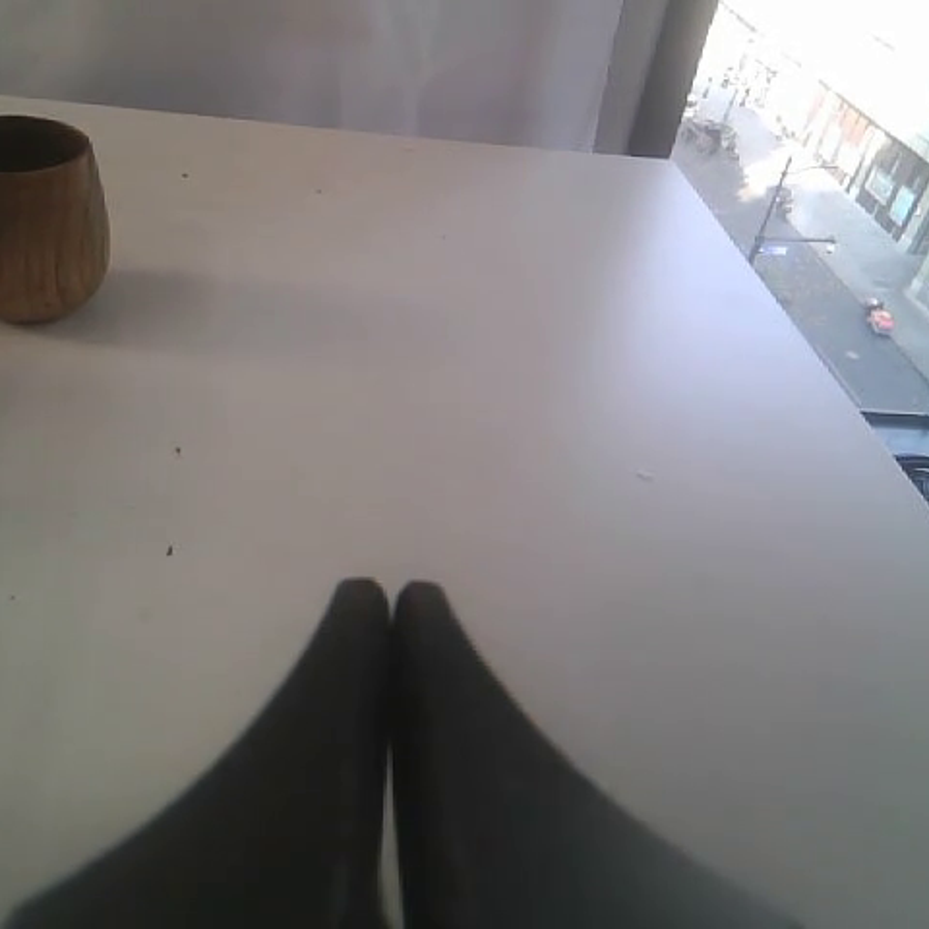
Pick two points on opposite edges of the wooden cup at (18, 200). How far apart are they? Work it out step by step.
True span ≈ 9.7 cm
Endpoints: (15, 116), (24, 323)
Span in pixels = √((24 - 15)² + (323 - 116)²) = 207 px
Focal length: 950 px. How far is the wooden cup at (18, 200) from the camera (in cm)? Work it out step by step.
Distance = focal length · true span / span in pixels = 950 · 9.7 / 207 = 44.5 cm
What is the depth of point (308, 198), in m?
0.613
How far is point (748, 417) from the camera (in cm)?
45.4
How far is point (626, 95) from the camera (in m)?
0.791
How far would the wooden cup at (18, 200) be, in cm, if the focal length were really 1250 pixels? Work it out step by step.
Distance = focal length · true span / span in pixels = 1250 · 9.7 / 207 = 58.6 cm
